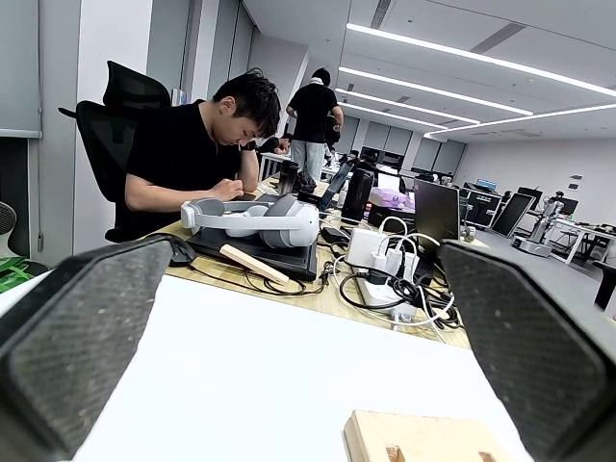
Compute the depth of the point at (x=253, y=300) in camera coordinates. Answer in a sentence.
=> Relative to the camera, the point at (x=253, y=300) sits at a depth of 43 cm.
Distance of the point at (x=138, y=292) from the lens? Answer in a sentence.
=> The distance between the lens and the point at (x=138, y=292) is 7 cm.
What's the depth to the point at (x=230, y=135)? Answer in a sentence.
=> The point at (x=230, y=135) appears at a camera distance of 100 cm.
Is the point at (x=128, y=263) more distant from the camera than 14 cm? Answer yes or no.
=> no
